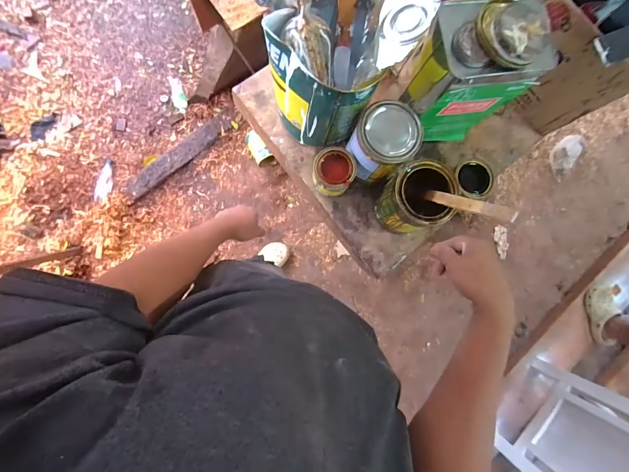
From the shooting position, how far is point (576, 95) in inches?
21.13

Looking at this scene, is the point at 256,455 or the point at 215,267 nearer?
the point at 256,455

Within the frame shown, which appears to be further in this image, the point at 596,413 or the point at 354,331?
the point at 596,413

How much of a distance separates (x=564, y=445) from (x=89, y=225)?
1.874 m

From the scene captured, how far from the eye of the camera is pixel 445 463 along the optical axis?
333 millimetres

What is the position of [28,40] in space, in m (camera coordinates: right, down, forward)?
(-1.219, -0.836, 1.348)

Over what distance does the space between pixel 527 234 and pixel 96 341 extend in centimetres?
166.6

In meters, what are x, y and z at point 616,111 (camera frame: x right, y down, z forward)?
(1.392, -0.577, 1.420)

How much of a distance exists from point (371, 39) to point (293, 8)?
0.116 metres

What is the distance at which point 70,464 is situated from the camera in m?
0.122

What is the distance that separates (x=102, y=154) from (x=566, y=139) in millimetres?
2021

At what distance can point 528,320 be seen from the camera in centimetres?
144.9

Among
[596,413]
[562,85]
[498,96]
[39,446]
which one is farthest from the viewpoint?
[596,413]

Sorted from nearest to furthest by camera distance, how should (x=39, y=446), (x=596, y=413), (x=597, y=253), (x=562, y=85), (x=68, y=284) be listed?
(x=39, y=446) → (x=68, y=284) → (x=562, y=85) → (x=596, y=413) → (x=597, y=253)

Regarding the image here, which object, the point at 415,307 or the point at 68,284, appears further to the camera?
the point at 415,307

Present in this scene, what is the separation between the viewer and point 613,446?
96.7cm

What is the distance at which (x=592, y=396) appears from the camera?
1.069 m

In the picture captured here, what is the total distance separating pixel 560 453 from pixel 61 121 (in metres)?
2.317

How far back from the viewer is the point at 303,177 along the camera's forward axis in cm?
60.6

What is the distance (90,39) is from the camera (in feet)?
4.550

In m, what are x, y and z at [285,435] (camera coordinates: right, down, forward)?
(-0.015, 0.107, 0.175)

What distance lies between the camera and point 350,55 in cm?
48.5

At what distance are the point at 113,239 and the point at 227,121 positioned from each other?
2.108ft
